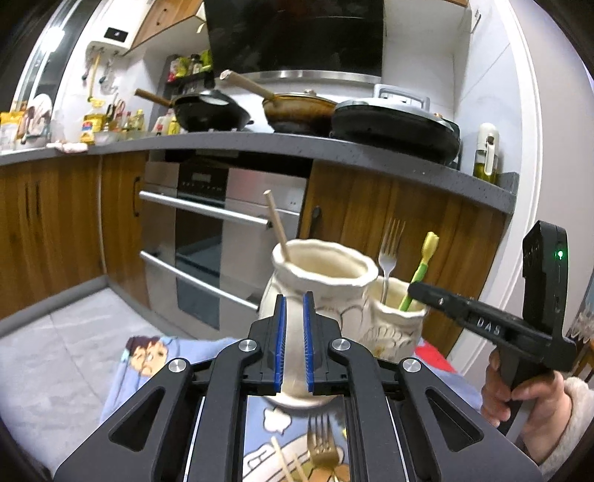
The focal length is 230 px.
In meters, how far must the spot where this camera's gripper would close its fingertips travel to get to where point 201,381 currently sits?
0.076

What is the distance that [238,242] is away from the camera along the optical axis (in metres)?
0.550

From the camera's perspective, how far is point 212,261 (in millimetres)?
595

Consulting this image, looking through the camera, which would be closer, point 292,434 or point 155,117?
point 292,434

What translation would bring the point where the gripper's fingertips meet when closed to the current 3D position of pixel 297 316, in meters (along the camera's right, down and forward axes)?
(0.000, 0.015, 0.023)

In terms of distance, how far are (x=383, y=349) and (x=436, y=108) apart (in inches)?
41.30

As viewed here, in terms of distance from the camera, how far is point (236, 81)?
0.461 metres

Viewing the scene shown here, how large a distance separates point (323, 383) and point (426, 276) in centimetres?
43.5

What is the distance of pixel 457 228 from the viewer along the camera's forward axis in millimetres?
371

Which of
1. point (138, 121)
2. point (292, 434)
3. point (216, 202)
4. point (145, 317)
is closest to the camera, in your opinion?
point (292, 434)

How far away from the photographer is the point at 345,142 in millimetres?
387

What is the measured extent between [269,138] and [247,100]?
0.821 m

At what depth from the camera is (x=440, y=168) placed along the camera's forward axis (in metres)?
0.338

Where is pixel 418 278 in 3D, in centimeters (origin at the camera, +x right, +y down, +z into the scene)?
(12.1, 3.4, 20.4)

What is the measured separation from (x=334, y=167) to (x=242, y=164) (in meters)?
0.301

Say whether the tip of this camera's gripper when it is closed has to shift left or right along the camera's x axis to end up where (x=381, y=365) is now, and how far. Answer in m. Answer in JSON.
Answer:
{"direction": "right", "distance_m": 0.031}

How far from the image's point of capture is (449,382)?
0.220m

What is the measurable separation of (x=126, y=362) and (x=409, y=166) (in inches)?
20.01

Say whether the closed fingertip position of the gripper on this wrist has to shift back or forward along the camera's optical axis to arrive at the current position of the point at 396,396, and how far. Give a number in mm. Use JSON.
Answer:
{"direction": "back", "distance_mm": 71}

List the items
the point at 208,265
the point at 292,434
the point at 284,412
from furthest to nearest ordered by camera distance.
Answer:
the point at 208,265, the point at 284,412, the point at 292,434

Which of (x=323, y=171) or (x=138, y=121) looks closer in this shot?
(x=323, y=171)

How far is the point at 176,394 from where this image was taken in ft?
0.163

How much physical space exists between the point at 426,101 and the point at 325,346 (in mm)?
541

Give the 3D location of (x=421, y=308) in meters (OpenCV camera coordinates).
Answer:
(0.125, 0.064, 0.199)

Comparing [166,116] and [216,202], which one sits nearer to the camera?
[216,202]

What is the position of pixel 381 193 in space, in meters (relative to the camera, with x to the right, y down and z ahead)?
(0.162, -0.100, 0.414)

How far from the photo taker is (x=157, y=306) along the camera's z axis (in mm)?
769
